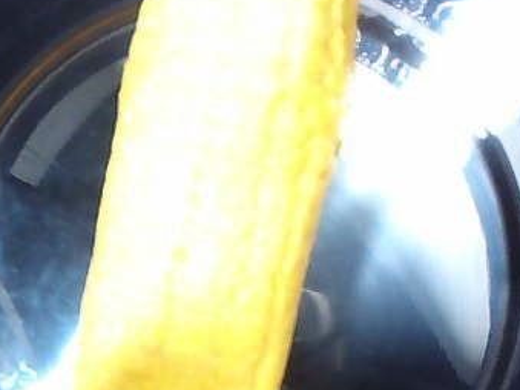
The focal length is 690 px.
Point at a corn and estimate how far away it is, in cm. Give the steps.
Location: (204, 251)
Endpoints: (96, 226), (306, 263)
Apparent size = √((306 − 96)² + (263 − 226)²) = 213 px
Physical size ≈ 3.5 cm
Distance from the camera = focal length × physical size / apparent size = 690 × 3.5 / 213 = 11.3 cm
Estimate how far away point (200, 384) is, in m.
0.110
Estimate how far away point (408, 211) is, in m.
0.172
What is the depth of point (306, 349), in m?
0.176
